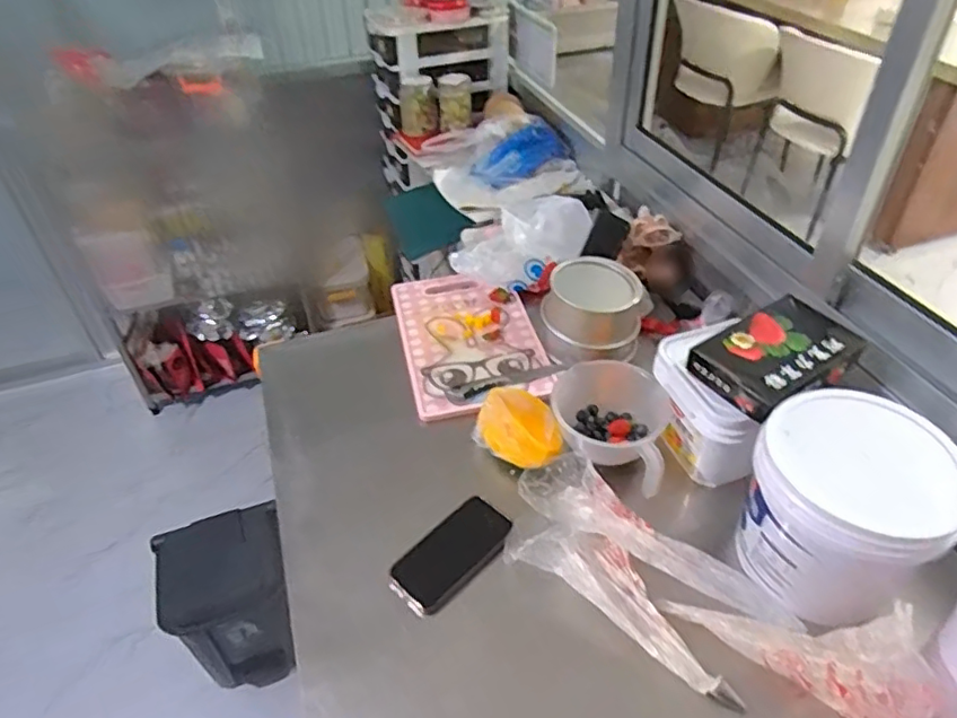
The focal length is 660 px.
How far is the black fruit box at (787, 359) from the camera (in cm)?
82.5
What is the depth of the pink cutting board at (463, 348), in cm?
112.1
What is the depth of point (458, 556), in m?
0.81
